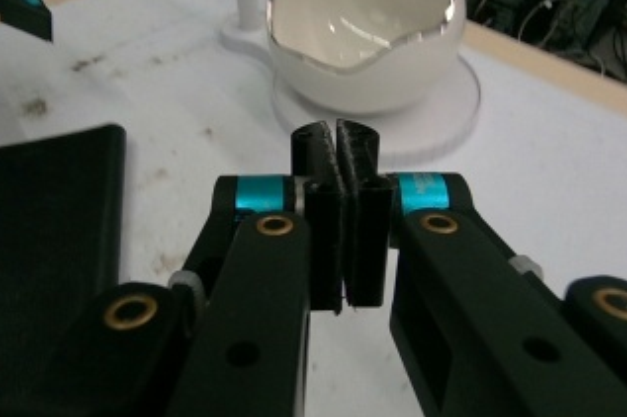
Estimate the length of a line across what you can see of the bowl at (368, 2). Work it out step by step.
True size ≈ 12.6 cm
Edges: (268, 29), (461, 29)
Apparent size = 461 − 268 = 193 px
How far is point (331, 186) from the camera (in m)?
0.090
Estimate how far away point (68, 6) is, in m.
0.480
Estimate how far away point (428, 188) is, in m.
0.091
